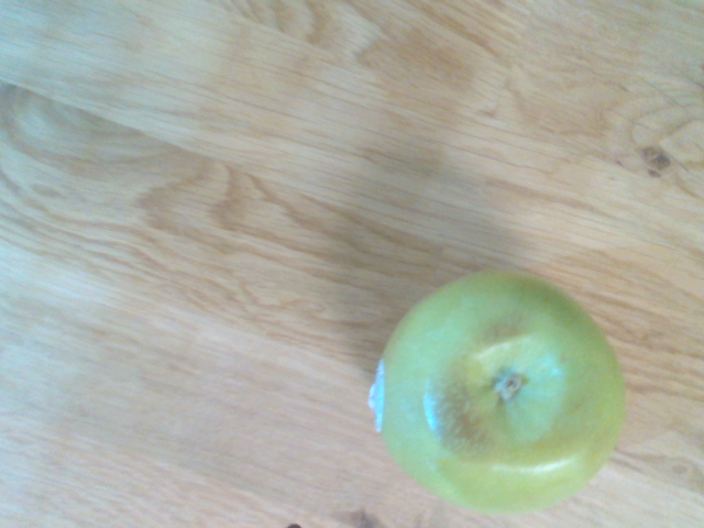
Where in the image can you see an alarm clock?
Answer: Not visible.
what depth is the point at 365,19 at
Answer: Roughly 24.6 centimetres.
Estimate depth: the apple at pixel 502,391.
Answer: Roughly 17.0 centimetres.
